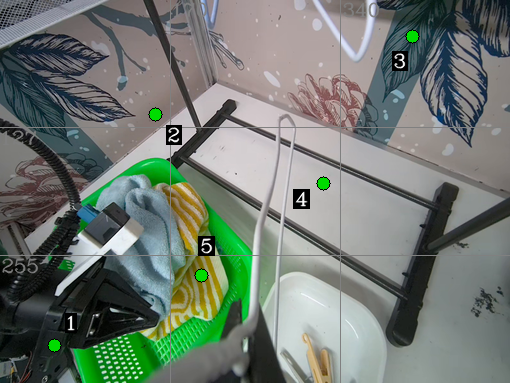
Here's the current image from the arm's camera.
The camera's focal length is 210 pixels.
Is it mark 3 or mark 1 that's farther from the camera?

Mark 3, it's more distant.

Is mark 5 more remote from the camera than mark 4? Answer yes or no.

no

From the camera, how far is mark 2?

Mark 2 sits about 719 millimetres away.

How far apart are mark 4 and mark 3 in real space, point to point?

Close to 302 millimetres.

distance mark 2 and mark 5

roughly 570 millimetres

